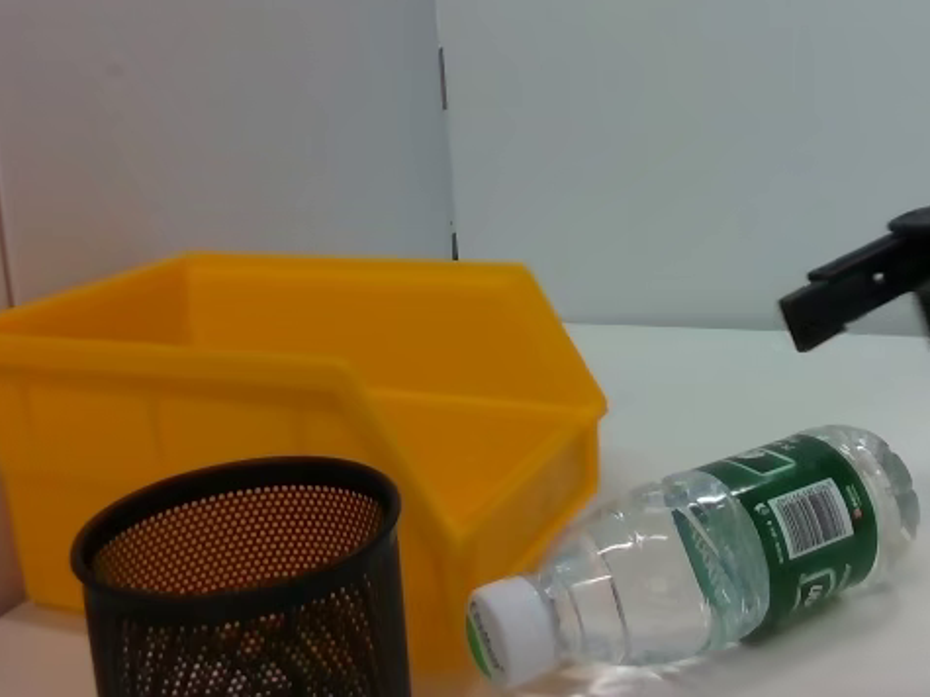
[INFO] the yellow trash can at (439, 374)–the bottle at (713, 555) distance (centimetres): 17.2
[INFO] the bottle at (713, 555) est. width (centimetres): 5.9
[INFO] farther one between the bottle at (713, 555) and the yellow trash can at (439, 374): yellow trash can
